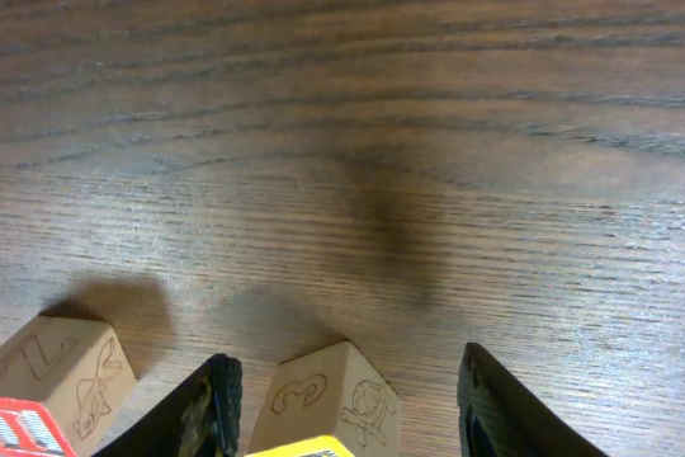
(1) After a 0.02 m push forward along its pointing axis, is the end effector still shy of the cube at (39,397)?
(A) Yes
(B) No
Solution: (B)
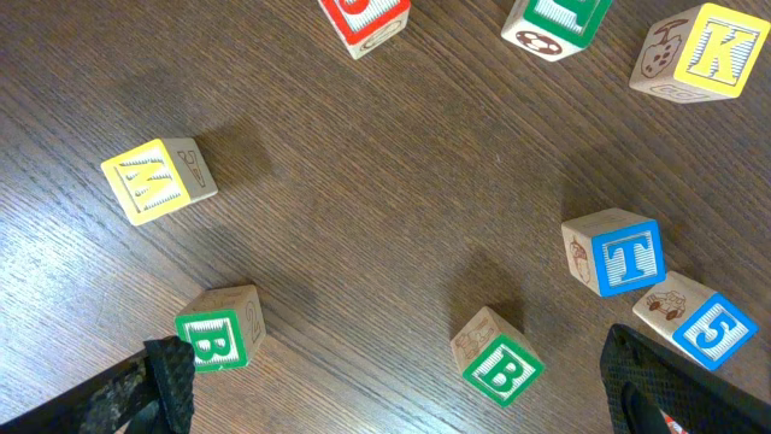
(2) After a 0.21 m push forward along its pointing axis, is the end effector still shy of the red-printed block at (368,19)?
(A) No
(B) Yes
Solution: (A)
